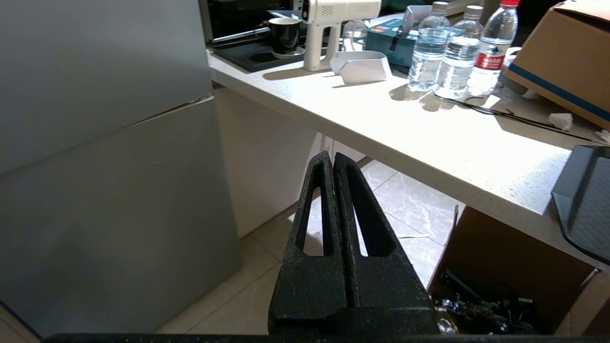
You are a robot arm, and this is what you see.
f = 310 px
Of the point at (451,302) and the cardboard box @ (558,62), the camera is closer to the cardboard box @ (558,62).
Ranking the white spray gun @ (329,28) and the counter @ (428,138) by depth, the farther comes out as the white spray gun.
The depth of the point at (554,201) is 41.1 cm.
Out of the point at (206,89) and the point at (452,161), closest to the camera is the point at (452,161).
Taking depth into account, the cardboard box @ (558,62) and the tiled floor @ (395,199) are 110.1 cm apart.
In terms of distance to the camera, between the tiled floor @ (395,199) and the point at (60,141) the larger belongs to the tiled floor @ (395,199).
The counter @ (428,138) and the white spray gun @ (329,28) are 44.0 cm apart.
